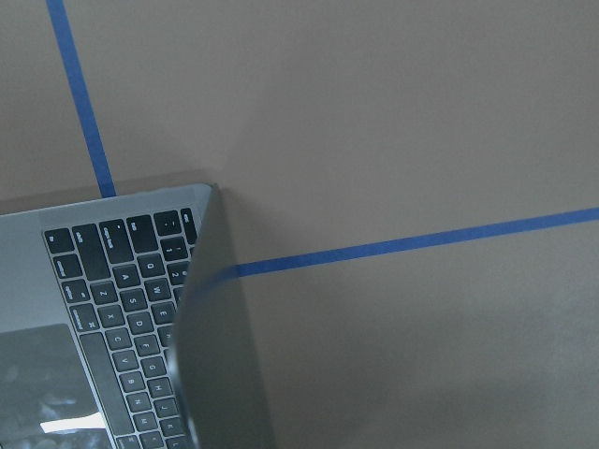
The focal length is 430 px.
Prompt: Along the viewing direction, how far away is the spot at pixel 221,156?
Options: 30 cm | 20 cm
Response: 30 cm

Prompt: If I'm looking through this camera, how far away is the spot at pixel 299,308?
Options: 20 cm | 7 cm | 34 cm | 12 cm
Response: 34 cm

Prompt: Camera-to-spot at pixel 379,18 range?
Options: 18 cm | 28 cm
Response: 28 cm

